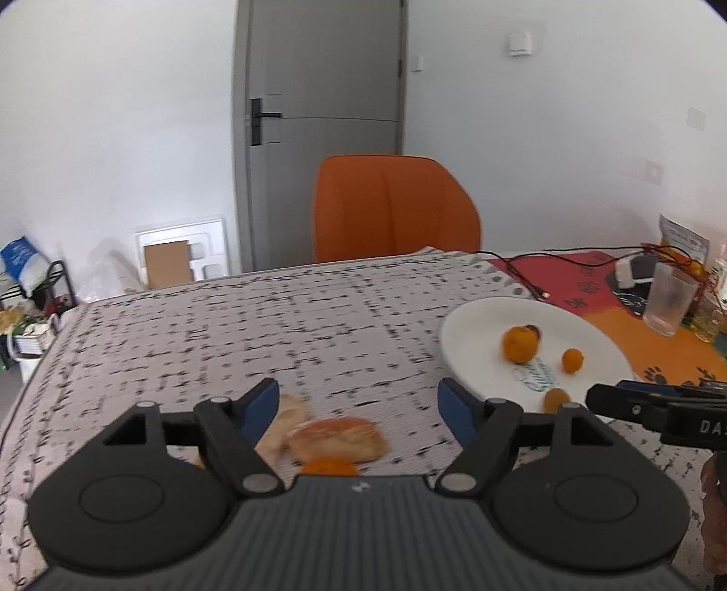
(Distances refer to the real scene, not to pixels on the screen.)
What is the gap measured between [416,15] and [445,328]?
180.1 cm

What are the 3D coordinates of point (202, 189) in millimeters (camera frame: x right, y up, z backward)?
(-769, 553, -1454)

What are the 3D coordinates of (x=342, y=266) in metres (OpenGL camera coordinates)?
(-0.028, 0.058, -0.530)

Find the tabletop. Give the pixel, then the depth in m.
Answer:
[226,318], 0.386 m

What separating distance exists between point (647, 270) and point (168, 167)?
181.9 centimetres

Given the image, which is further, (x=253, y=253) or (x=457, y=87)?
(x=253, y=253)

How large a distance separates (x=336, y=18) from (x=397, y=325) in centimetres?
170.6

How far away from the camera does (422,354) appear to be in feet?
1.110

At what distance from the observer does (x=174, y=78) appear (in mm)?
1145

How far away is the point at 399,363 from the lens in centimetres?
32.7

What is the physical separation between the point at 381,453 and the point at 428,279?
312 mm

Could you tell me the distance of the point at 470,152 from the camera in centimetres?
124.1

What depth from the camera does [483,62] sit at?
100.4 centimetres

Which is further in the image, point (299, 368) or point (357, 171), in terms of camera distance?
point (357, 171)

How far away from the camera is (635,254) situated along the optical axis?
531 mm

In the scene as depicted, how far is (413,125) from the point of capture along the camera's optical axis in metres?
1.570

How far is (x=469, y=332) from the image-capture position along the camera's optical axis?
336mm

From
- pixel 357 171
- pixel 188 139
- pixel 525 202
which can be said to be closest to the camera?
pixel 357 171
